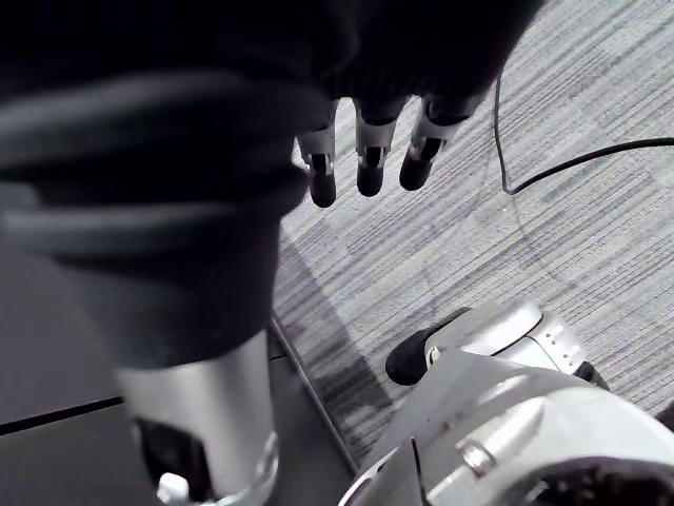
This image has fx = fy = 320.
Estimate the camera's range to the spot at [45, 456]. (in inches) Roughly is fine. 6 inches
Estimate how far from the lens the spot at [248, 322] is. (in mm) 69 millimeters
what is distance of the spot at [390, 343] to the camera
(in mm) 615 millimeters
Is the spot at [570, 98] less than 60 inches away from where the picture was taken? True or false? True
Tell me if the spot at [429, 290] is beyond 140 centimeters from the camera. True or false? False
